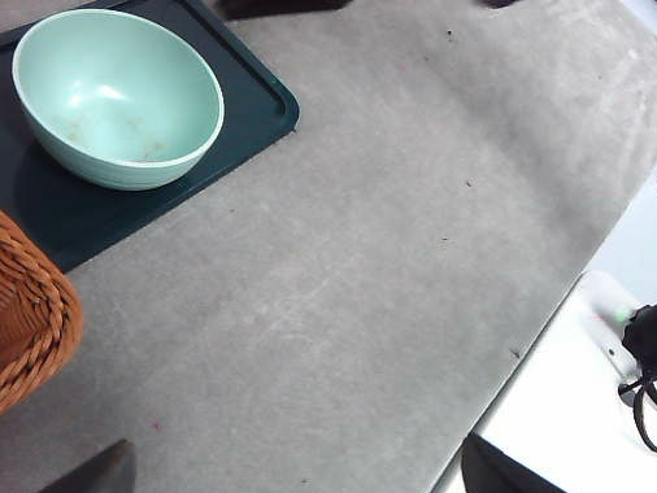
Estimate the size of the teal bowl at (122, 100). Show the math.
True span: about 12.1 cm
Edges: (31, 29), (197, 162)
Span in pixels = sqrt((197 - 31)^2 + (162 - 29)^2) = 213 px
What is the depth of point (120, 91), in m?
0.409
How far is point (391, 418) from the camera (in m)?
0.393
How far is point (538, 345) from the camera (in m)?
0.472
